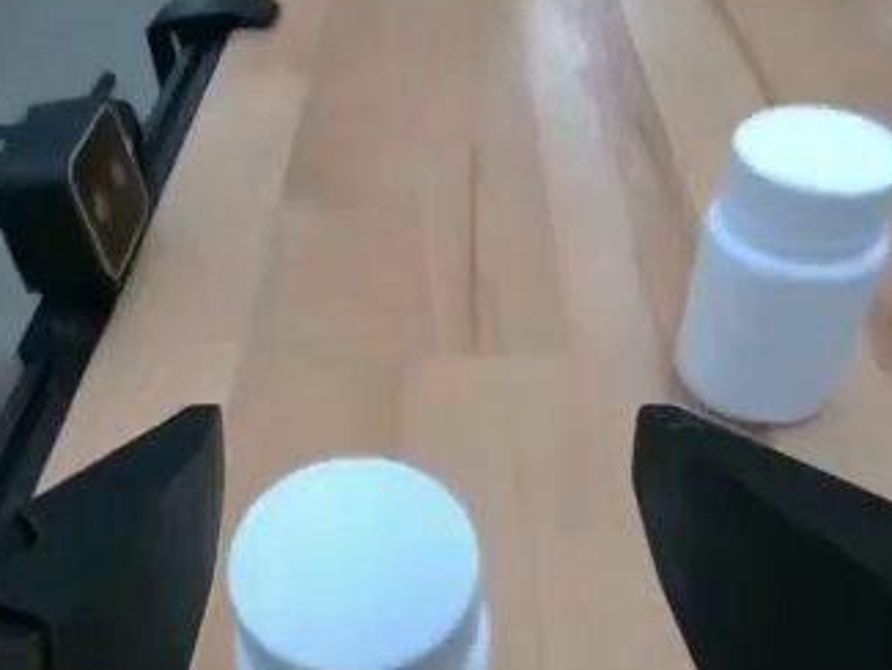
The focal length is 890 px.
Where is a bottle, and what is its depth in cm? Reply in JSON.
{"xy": [794, 229], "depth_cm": 19.1}
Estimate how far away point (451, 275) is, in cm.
28.1
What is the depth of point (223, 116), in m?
0.368
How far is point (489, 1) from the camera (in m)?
0.432
